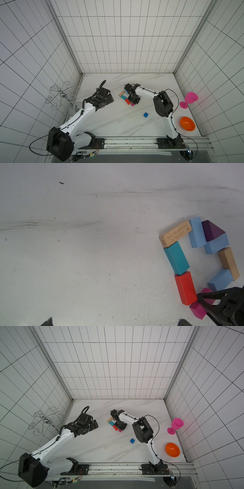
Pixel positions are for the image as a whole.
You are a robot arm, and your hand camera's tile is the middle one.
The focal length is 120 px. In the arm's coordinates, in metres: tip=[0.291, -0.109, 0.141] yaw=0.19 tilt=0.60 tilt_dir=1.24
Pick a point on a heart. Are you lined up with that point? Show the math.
Heart: at (176, 258)
Going straight down, the gripper lands at: (86, 288)
Error right in the picture ≈ 0.177 m
Error up in the picture ≈ 0.047 m
Picture right, in the arm's axes = (cos(yaw), sin(yaw)) = (cos(0.19), sin(0.19)) = (0.982, 0.189)
Picture up, in the arm's axes = (-sin(yaw), cos(yaw)) = (-0.189, 0.982)
Move = error right × picture right + error up × picture up = 0.177 × (0.982, 0.189) + 0.047 × (-0.189, 0.982) = (0.165, 0.080) m
Goal = tip + move = (0.291, -0.109) + (0.165, 0.080) = (0.456, -0.029) m
Distance to move = √(0.165² + 0.080²) = 0.183 m
Lined up (within 0.02 m)? 0.183 ≥ 0.02, so no
